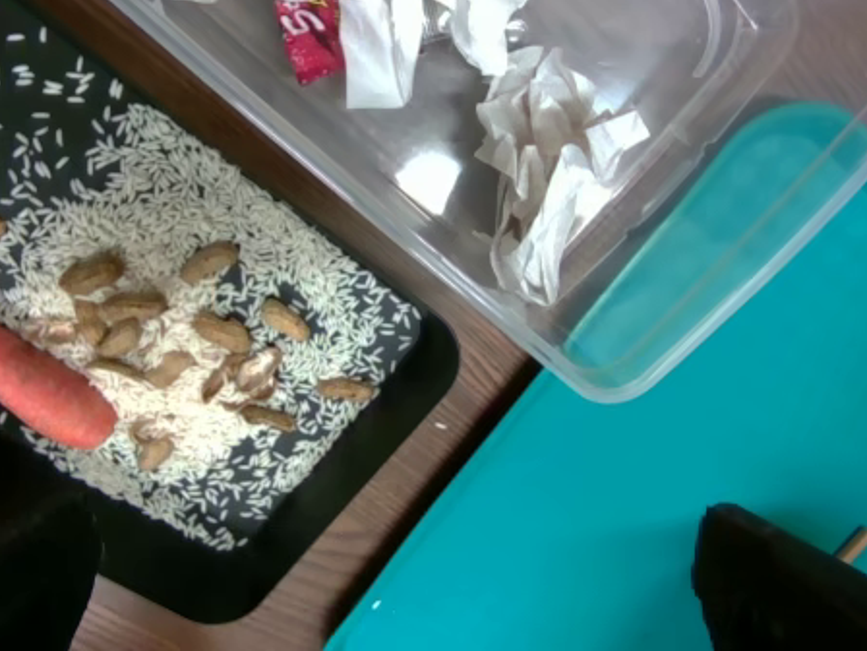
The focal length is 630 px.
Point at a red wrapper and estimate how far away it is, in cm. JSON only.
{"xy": [308, 18], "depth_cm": 22.4}
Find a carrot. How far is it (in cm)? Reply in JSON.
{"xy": [41, 390], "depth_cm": 26.9}
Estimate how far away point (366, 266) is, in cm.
29.3
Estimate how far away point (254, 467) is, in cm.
31.7
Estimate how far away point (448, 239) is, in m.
0.289
